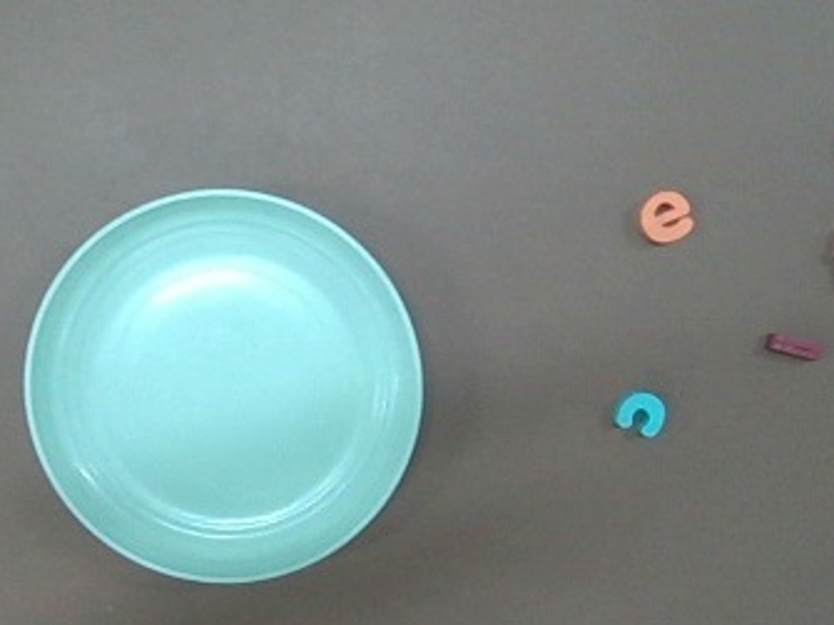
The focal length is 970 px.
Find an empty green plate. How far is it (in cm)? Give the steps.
Location: (222, 382)
Edge pixels: (82, 245), (364, 527)
Span in pixels = sqrt((364 - 82)^2 + (527 - 245)^2) = 399 px
Real span ≈ 19.8 cm
Depth = focal length * real span / span in pixels = 970 * 19.8 / 399 = 48.1 cm
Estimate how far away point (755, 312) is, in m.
0.497
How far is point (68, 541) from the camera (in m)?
0.519
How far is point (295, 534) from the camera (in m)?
0.504
